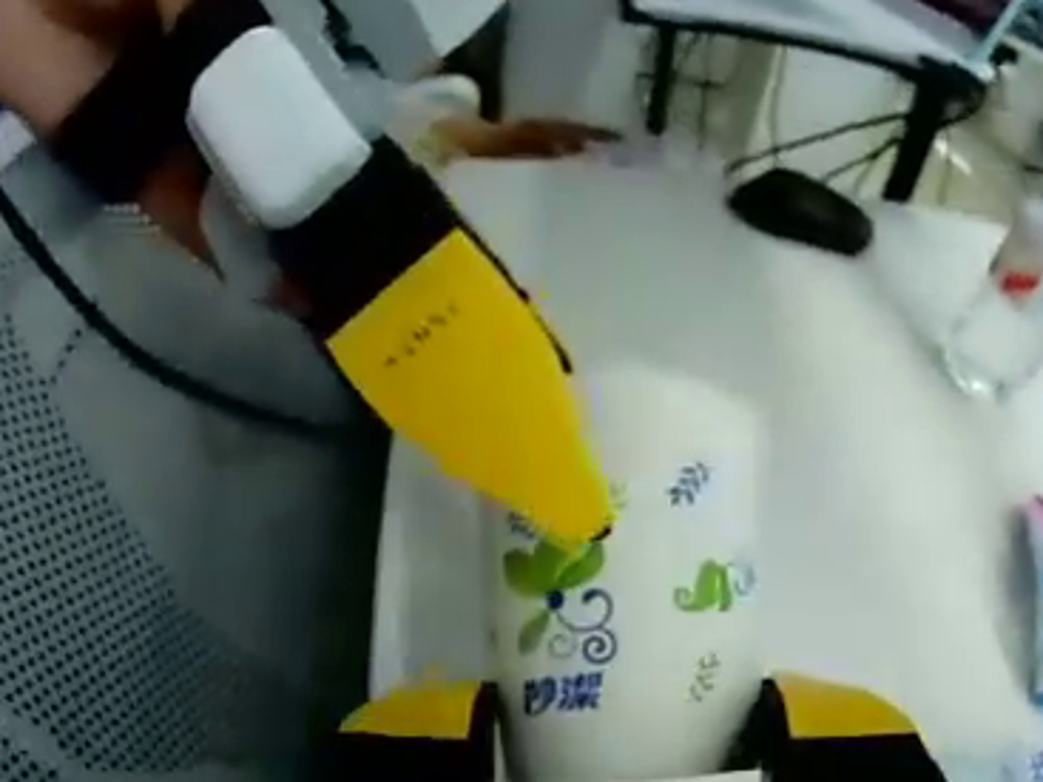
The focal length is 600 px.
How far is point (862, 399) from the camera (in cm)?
28.6
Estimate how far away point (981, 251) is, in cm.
42.9
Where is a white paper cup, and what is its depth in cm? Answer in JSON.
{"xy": [623, 558], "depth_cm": 10.4}
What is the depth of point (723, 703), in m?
0.095
